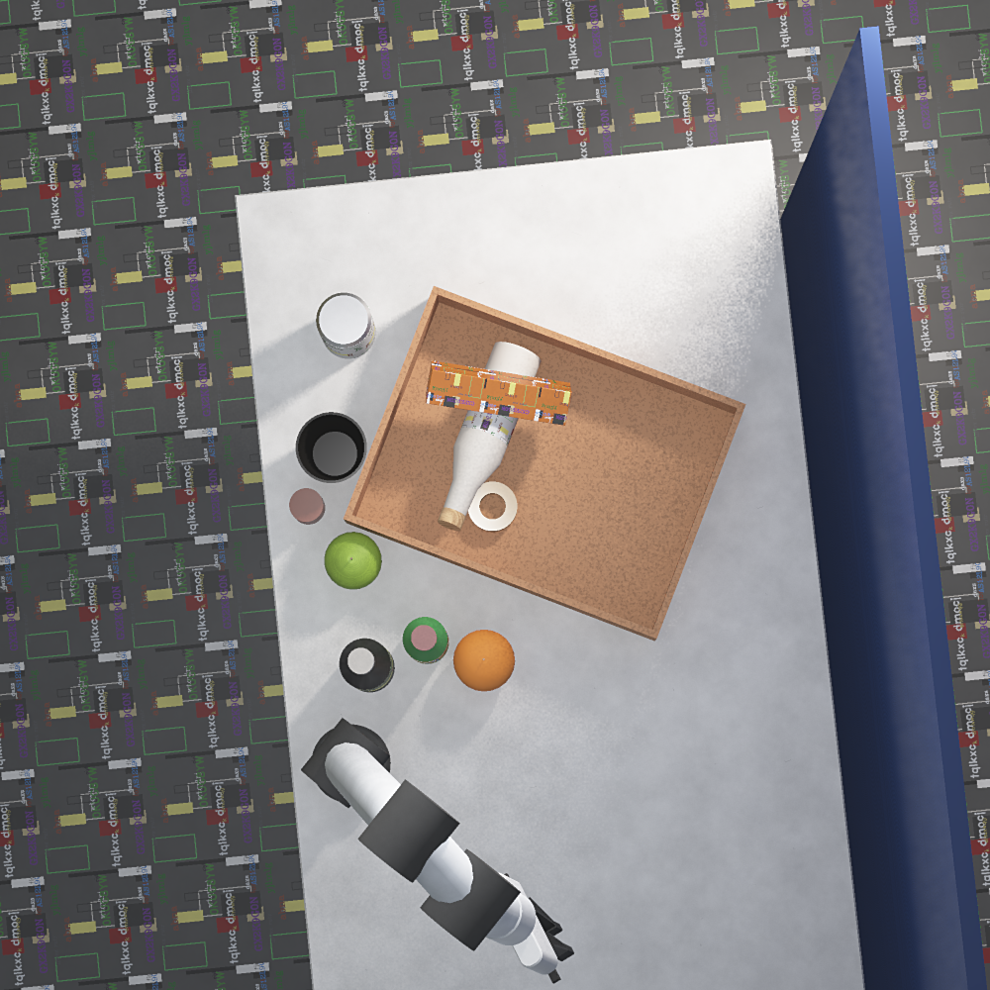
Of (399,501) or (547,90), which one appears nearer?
(399,501)

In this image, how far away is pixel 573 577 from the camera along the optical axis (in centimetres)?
447.2

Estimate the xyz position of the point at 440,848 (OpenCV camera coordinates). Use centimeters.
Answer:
(-5.6, 36.2, 378.2)

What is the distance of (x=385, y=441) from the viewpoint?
4.49 meters

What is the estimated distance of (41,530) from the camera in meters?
5.37

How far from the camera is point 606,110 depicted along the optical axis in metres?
5.41

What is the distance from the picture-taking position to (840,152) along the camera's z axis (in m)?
4.29

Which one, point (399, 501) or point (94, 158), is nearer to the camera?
point (399, 501)

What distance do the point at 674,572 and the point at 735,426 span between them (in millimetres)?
190

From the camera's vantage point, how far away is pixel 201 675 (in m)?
5.35

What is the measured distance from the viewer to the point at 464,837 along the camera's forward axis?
445.2 centimetres

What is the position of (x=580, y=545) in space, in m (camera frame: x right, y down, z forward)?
(0.104, 0.062, 4.475)

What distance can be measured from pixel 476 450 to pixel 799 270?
0.79 m

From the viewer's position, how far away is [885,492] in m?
4.17

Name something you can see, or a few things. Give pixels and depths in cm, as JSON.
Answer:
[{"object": "cup", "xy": [331, 447], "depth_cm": 448.8}]

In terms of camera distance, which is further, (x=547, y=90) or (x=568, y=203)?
(x=547, y=90)

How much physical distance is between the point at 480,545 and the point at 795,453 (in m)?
0.40

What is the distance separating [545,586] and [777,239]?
0.51 metres
